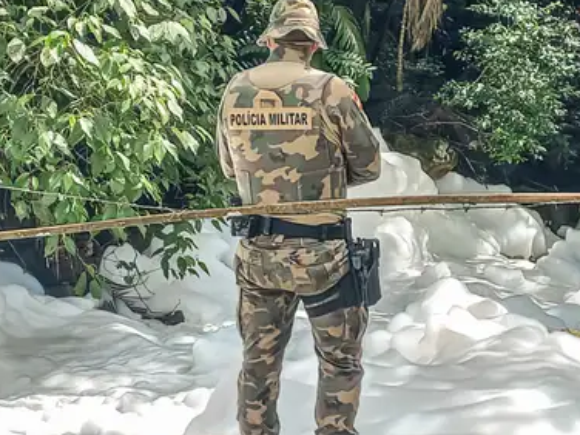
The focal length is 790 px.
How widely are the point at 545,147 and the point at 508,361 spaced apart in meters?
6.38

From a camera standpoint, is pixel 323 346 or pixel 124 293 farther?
pixel 124 293

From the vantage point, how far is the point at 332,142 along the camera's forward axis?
8.15ft

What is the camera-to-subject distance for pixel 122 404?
4802mm

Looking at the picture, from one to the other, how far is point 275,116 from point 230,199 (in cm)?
494

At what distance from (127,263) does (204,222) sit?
116 centimetres

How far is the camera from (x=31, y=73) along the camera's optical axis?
5.81 m

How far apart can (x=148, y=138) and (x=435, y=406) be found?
3.14 m

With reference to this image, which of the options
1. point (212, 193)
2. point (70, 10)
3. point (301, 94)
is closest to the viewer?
point (301, 94)

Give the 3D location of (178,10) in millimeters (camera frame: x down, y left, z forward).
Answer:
(-1657, 889, 6407)

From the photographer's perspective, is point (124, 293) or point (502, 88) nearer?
point (124, 293)

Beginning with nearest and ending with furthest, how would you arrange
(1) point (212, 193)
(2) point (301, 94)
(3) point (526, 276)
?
(2) point (301, 94) → (1) point (212, 193) → (3) point (526, 276)

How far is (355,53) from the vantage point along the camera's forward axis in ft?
29.9

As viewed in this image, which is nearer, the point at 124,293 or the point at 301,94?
the point at 301,94

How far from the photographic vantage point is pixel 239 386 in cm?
259

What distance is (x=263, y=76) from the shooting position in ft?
8.19

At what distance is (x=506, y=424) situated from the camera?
9.74 ft

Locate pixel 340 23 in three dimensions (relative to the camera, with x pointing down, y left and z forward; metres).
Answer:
(-2.25, -0.59, 9.20)

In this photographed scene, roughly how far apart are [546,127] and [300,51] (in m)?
7.09

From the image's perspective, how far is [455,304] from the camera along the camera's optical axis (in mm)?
5811

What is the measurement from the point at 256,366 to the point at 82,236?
480 cm

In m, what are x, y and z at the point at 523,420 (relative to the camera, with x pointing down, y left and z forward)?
(0.80, -0.92, 3.01)

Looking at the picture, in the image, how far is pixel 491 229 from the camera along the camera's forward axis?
9920 mm
